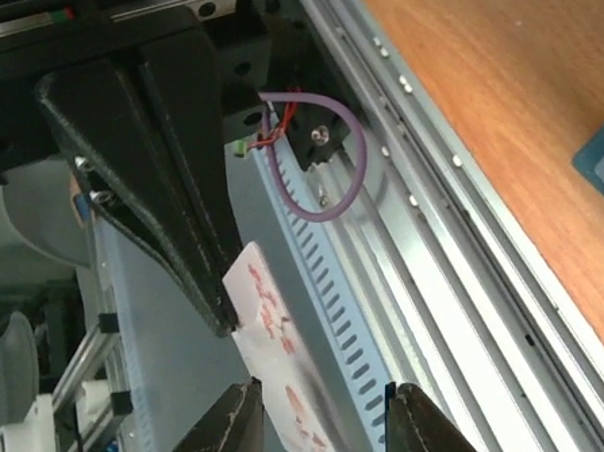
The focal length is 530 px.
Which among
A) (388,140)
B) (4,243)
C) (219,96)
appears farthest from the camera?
(4,243)

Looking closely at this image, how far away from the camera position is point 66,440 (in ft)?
2.75

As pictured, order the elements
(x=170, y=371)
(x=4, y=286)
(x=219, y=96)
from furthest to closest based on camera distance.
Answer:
(x=4, y=286)
(x=170, y=371)
(x=219, y=96)

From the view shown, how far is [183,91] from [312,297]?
0.28 meters

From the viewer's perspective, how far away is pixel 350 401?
0.36m

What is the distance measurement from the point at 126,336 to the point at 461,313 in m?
0.53

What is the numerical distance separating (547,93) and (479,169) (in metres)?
0.05

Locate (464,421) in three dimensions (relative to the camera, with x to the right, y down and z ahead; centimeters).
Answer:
(9.1, 10.9, 29.3)

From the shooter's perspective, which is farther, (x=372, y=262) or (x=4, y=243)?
(x=4, y=243)

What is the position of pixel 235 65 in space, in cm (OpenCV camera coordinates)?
(-2.3, -5.6, 18.5)

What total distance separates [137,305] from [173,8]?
0.59 m

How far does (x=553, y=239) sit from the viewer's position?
26.0 centimetres

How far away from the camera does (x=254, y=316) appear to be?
0.13 metres

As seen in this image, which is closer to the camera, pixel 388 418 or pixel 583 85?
pixel 388 418

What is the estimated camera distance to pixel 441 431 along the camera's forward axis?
0.07 metres

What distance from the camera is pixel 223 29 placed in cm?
17.4

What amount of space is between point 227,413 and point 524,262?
0.23m

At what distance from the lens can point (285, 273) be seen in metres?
0.43

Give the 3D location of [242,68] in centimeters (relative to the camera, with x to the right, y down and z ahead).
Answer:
(-2.1, -5.7, 19.2)

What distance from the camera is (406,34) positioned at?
0.35 meters

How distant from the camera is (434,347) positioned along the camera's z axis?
312mm

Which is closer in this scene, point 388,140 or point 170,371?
point 388,140

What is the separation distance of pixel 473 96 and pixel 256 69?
0.16m
